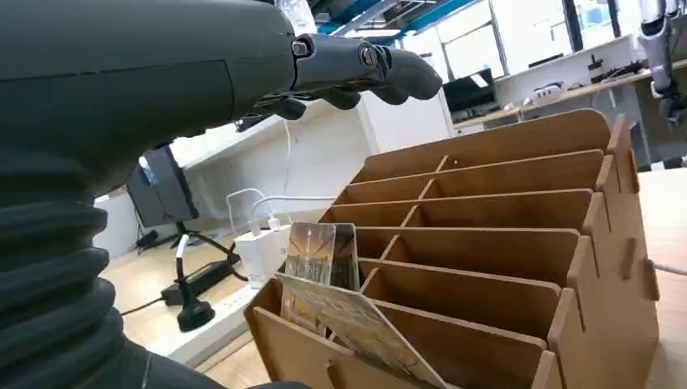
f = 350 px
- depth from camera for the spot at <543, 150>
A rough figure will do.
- 21 cm
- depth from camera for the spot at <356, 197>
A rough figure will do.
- 29 cm
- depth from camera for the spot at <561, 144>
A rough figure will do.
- 20 cm
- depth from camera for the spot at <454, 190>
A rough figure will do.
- 23 cm
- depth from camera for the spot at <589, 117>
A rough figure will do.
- 19 cm
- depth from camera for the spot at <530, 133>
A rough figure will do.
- 21 cm
